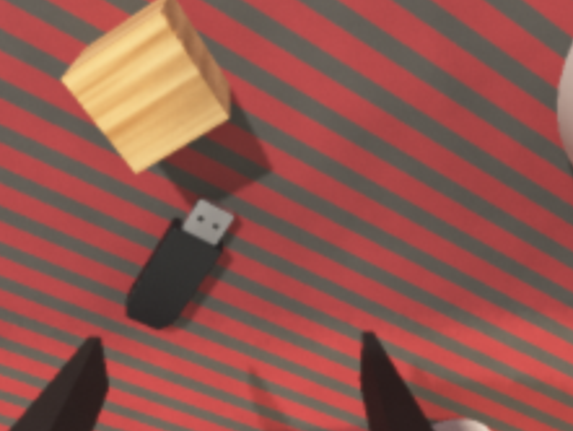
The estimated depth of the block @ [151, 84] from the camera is 6 inches.
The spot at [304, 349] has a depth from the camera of 9 inches.
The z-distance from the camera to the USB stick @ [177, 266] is 8 inches.
